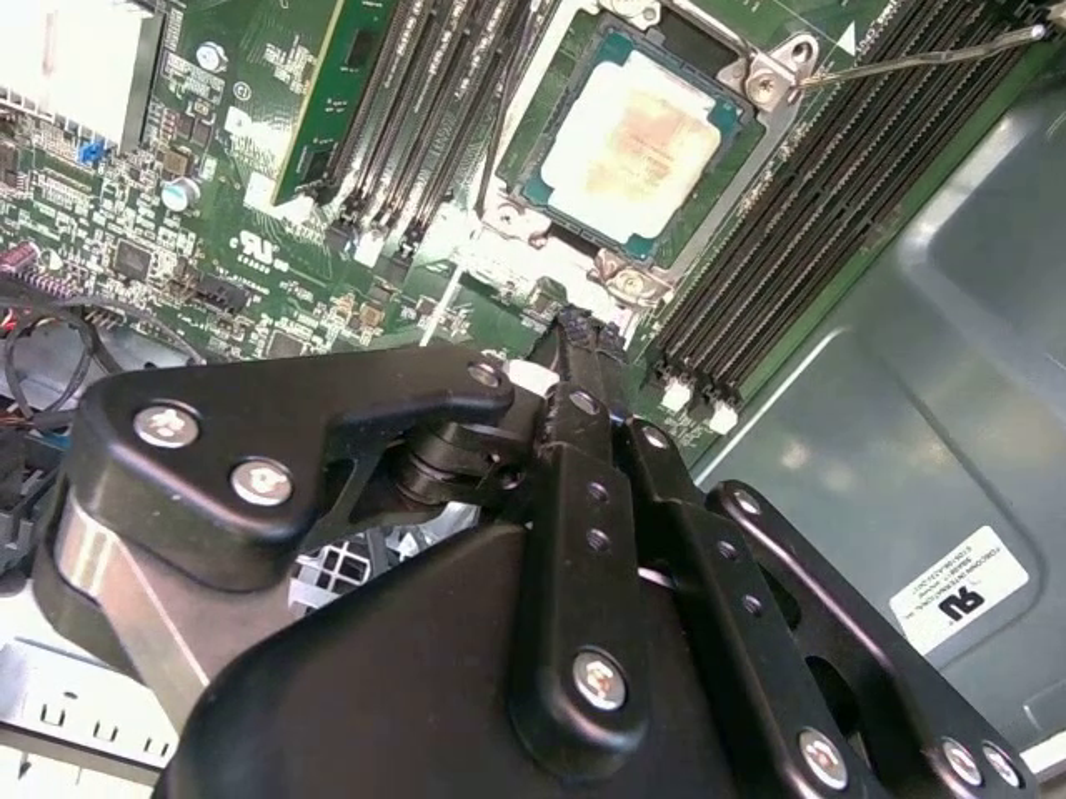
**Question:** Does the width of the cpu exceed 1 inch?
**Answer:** yes

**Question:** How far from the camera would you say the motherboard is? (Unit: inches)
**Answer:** 8.4 inches

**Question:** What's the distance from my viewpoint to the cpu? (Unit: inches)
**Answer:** 7.6 inches

